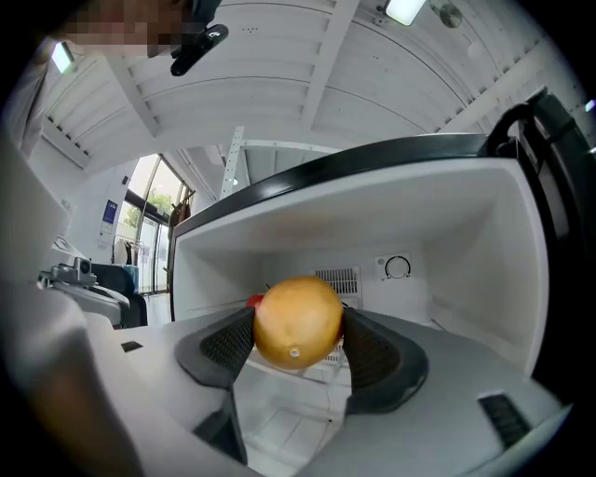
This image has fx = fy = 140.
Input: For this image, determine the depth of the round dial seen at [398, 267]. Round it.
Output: Approximately 22 cm
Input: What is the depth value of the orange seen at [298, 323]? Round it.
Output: Approximately 7 cm
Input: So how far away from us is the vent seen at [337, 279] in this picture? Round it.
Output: Approximately 27 cm
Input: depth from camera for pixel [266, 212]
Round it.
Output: Approximately 10 cm
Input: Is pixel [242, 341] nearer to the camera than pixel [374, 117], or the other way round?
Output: Pixel [242, 341]
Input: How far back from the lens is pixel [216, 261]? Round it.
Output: Approximately 23 cm
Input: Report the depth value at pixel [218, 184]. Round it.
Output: Approximately 536 cm
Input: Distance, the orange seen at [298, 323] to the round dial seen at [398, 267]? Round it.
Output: Approximately 23 cm
